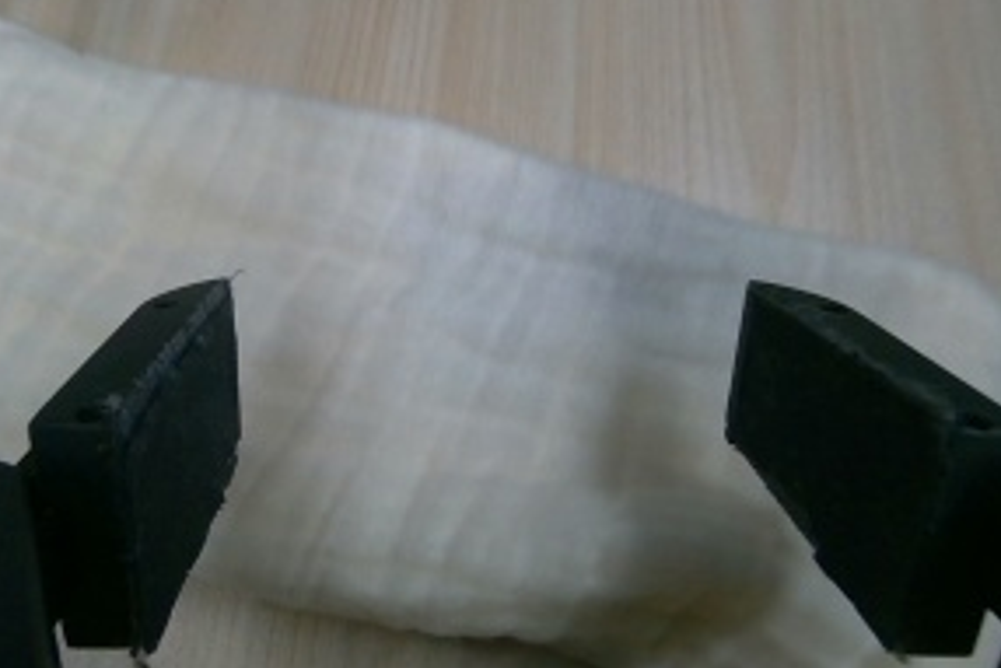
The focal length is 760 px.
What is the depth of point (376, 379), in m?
0.127
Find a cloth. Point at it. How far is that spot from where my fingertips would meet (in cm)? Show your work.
Where the fingertips would meet: pixel (489, 326), depth ~ 11.2 cm
Cloth: pixel (379, 372), depth ~ 12.8 cm
Forward = object depth - fingertip depth = 12.8 - 11.2 = 1.6 cm
Right of the fingertips ~ -1.7 cm
Down from the fingertips ~ 0.9 cm
Total distance = sqrt(forward**2 + right**2 + down**2) = sqrt(1.6**2 + (-1.7)**2 + 0.9**2) = 2.5 cm
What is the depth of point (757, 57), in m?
0.159
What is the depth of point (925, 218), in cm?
14.5
